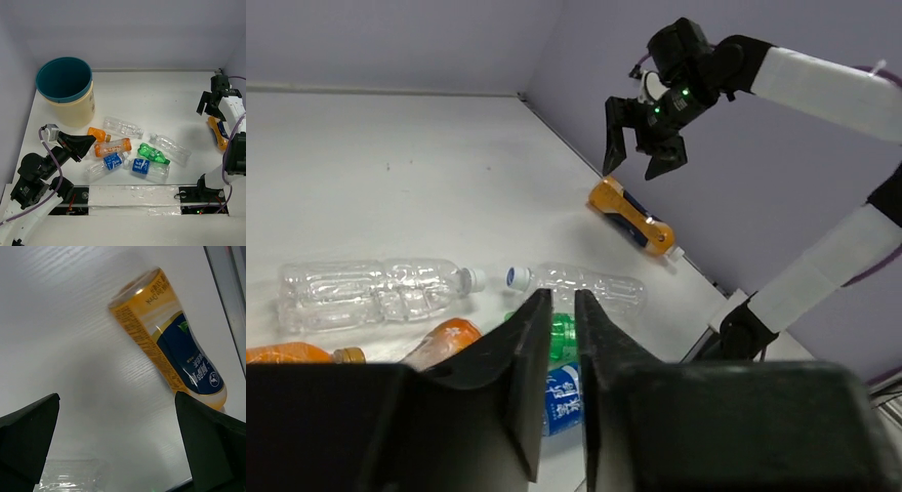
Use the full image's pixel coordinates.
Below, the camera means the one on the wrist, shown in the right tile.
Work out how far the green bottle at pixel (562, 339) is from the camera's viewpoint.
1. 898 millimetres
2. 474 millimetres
2

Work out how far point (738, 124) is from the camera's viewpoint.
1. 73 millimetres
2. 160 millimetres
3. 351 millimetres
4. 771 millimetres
4

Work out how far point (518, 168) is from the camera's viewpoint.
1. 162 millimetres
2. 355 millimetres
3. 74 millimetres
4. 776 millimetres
4

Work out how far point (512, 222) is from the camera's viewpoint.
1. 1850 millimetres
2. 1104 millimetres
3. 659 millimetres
3

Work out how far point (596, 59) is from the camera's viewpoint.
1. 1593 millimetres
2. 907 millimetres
2

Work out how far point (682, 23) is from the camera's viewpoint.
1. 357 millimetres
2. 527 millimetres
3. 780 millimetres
2

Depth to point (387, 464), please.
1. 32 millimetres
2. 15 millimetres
1

